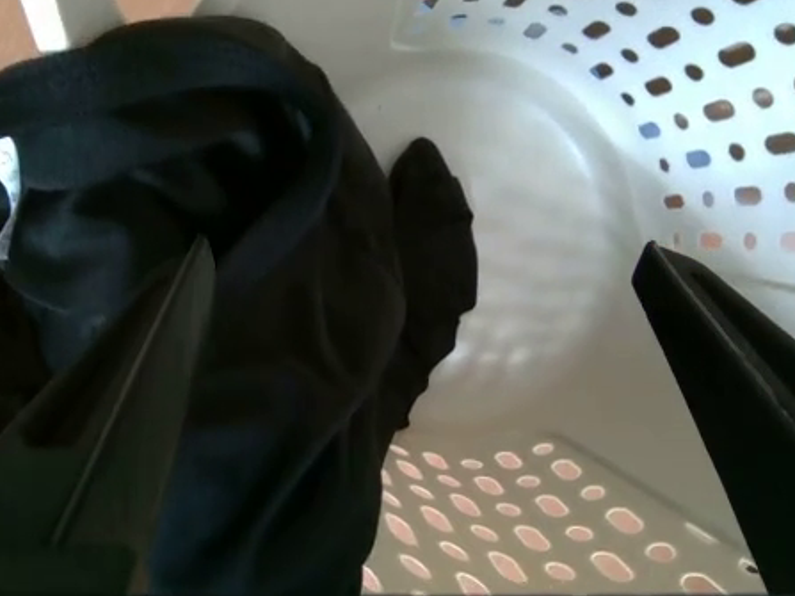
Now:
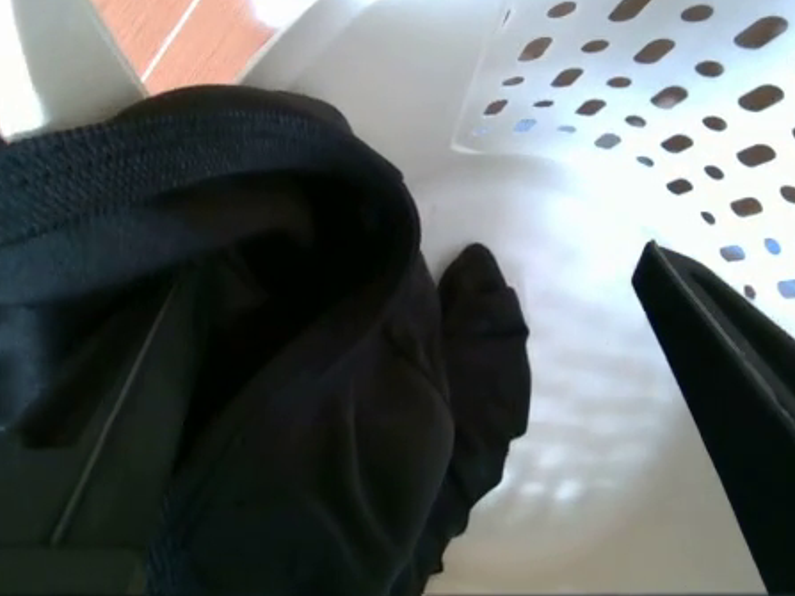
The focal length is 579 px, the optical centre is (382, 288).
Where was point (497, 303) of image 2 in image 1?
[442, 191]
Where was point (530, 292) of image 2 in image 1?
[475, 181]
